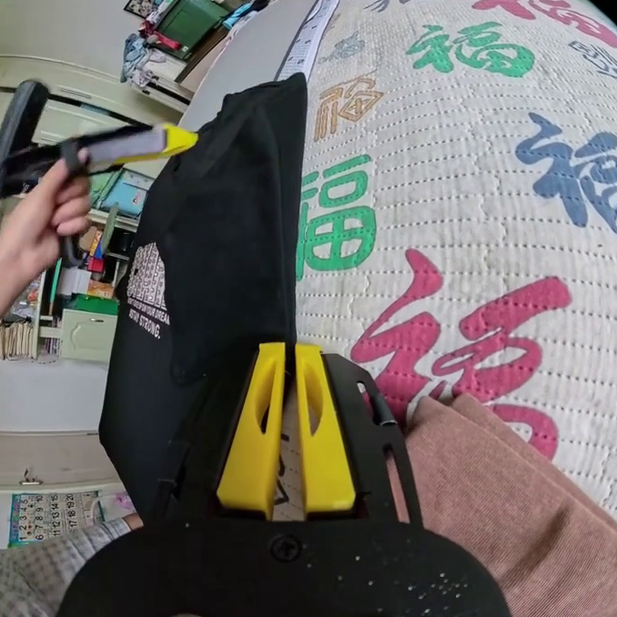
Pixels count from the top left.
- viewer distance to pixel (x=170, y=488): 51 mm.
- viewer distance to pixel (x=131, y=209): 1805 mm.
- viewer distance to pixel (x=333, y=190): 172 mm.
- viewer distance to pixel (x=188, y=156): 374 mm.
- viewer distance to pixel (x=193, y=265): 252 mm.
